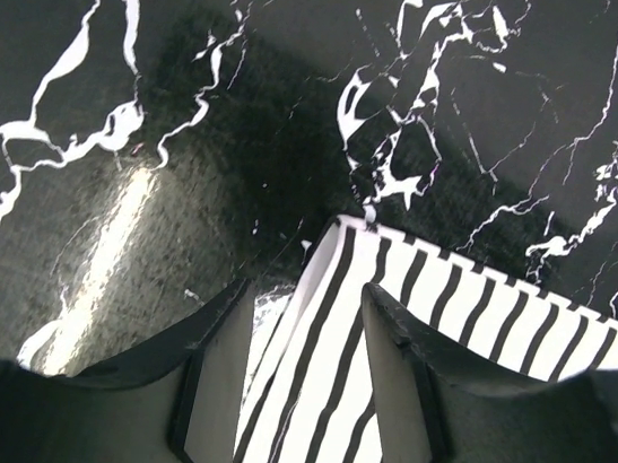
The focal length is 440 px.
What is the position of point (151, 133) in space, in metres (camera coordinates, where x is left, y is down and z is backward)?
(0.060, -0.037, -0.167)

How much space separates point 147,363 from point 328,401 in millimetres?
145

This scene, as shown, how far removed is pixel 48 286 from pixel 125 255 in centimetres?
3.3

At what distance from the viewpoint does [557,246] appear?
20.4 centimetres

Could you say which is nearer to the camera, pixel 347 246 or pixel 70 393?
pixel 70 393

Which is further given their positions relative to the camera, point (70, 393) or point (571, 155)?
point (571, 155)

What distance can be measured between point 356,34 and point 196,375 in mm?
142

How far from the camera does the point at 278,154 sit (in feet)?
0.577

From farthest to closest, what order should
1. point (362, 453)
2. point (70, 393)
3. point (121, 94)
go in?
1. point (362, 453)
2. point (121, 94)
3. point (70, 393)

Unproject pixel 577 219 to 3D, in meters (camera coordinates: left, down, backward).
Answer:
(-0.125, -0.006, -0.202)

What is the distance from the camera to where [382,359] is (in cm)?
11.3

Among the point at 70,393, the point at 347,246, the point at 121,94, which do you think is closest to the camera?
the point at 70,393

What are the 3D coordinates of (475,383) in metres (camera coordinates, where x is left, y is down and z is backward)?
(-0.024, 0.022, -0.064)

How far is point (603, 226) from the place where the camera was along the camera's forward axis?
20.5cm

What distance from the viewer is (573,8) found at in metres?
0.180

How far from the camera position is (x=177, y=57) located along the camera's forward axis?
0.534 ft

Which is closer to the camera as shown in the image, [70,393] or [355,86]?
[70,393]

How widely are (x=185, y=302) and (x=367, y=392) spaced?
0.308 ft

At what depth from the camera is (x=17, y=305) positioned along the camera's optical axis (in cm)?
17.4

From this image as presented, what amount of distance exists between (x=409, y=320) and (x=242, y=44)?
0.120 m

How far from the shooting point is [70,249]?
172 millimetres

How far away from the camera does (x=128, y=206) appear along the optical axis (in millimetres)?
172

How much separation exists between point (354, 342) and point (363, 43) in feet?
0.416
